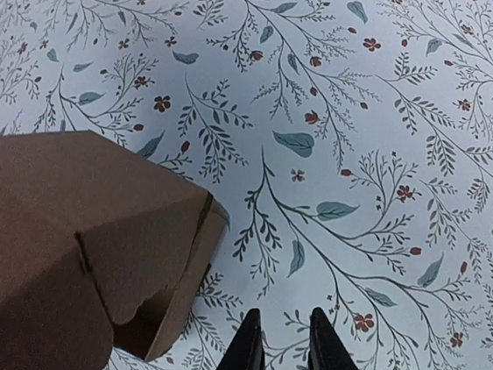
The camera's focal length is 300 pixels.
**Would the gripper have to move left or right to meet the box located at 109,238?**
left

